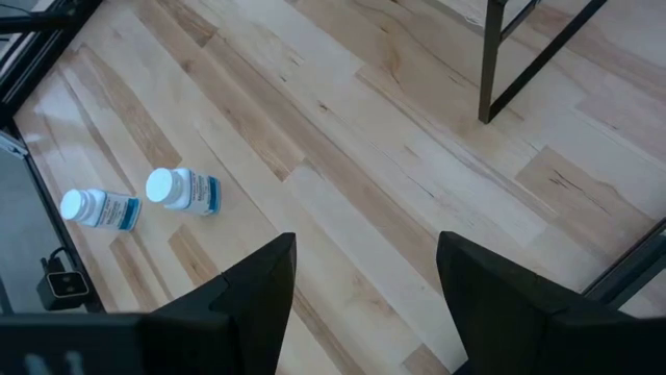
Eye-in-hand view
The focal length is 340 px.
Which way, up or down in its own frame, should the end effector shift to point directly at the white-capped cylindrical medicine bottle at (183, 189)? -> down
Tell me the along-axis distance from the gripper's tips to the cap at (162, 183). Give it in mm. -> 257 millimetres
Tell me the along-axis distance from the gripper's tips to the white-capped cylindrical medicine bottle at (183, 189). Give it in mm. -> 266 millimetres
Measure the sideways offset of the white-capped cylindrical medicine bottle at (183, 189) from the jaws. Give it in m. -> left 0.190 metres
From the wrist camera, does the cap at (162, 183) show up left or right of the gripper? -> left
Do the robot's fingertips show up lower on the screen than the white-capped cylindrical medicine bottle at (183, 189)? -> yes
